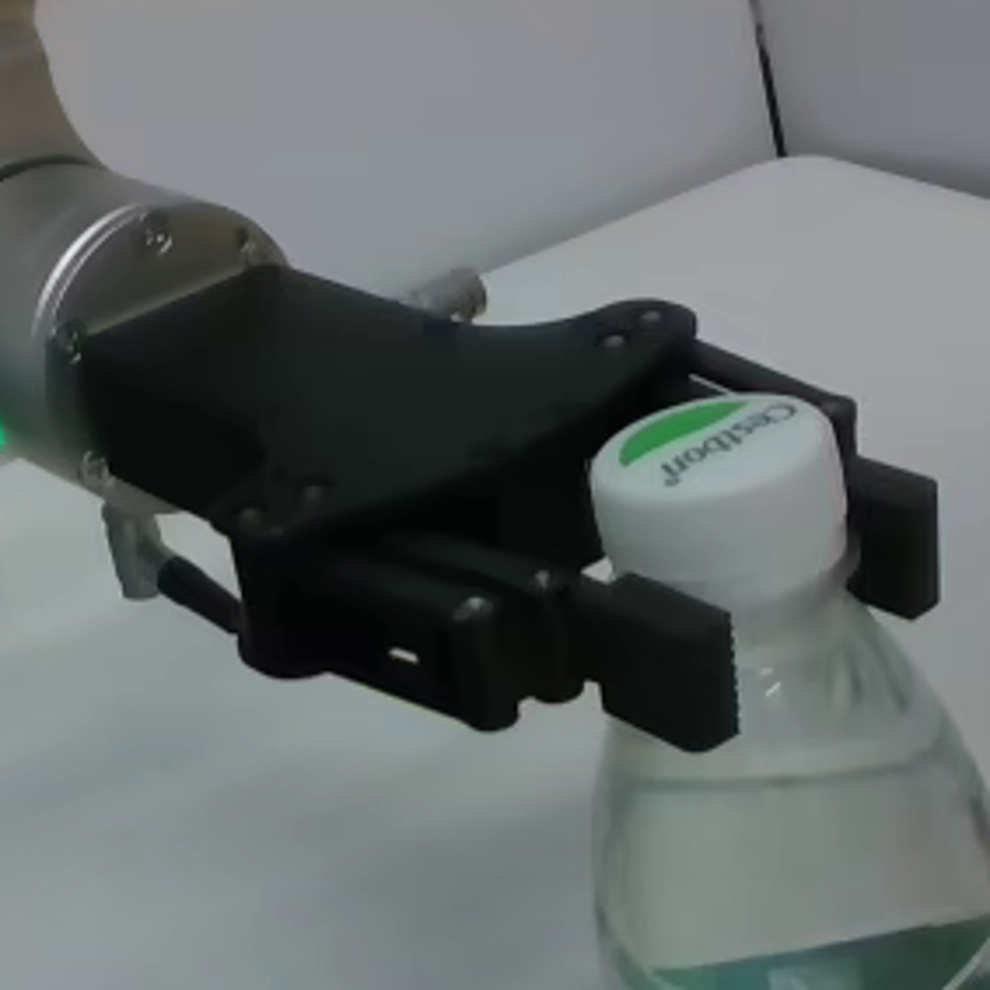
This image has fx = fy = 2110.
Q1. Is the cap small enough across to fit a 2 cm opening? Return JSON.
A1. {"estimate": false}

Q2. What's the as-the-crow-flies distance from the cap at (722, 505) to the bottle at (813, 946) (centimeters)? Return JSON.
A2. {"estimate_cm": 6.3}

